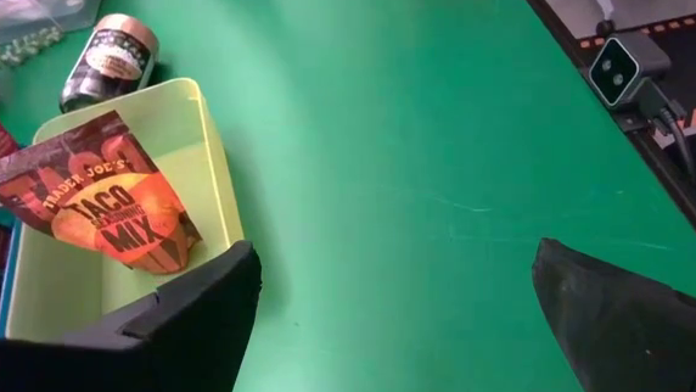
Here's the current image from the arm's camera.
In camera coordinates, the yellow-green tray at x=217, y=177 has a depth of 0.27 meters.
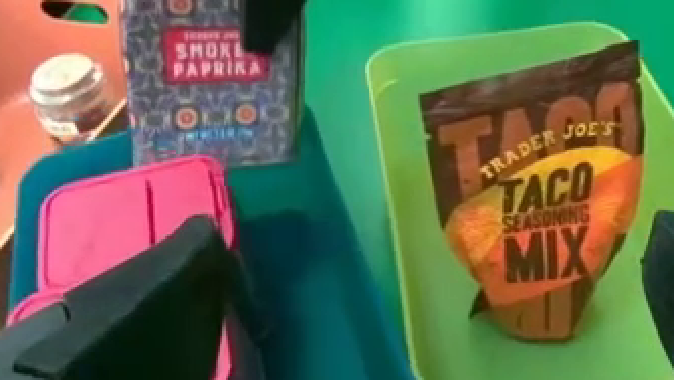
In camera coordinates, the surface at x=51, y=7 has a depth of 0.39 meters.
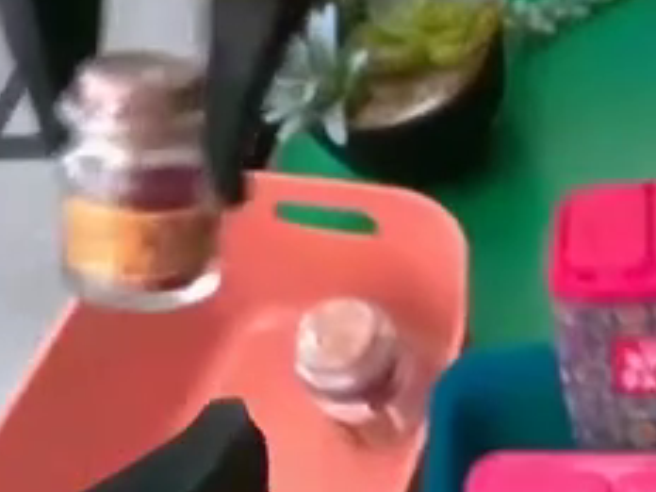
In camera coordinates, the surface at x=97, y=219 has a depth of 0.24 meters.
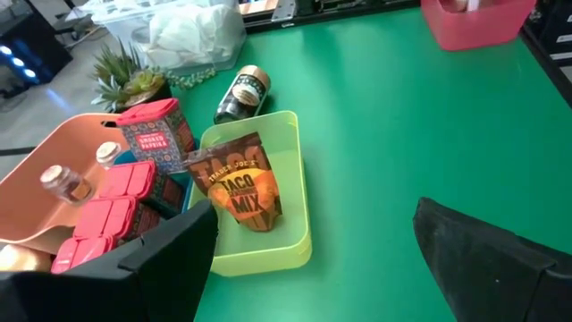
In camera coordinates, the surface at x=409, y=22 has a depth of 0.57 meters.
